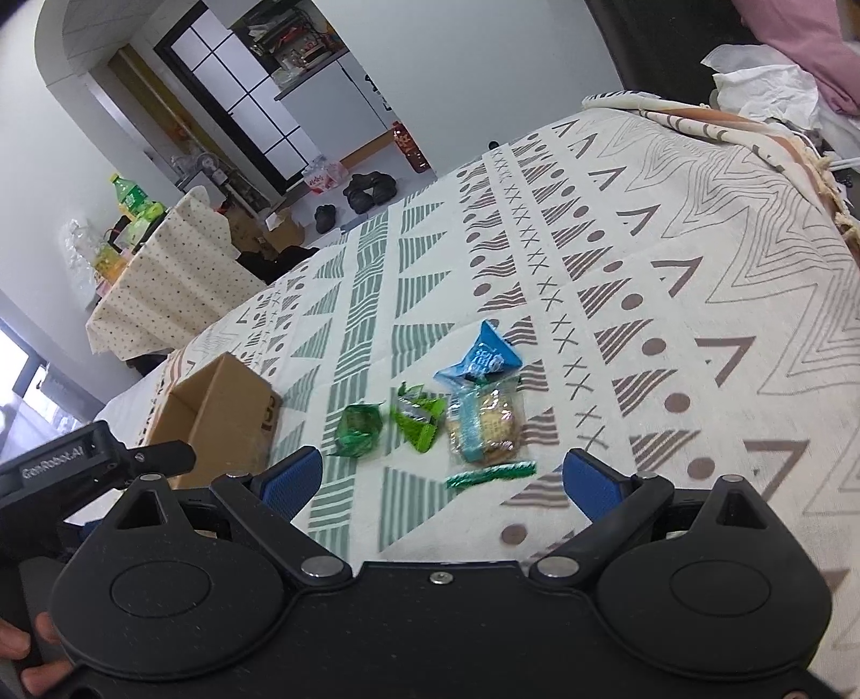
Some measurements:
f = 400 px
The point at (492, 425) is 0.8 in above the bed.
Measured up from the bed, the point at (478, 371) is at 0.8 in.
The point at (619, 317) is 0.0 in above the bed.
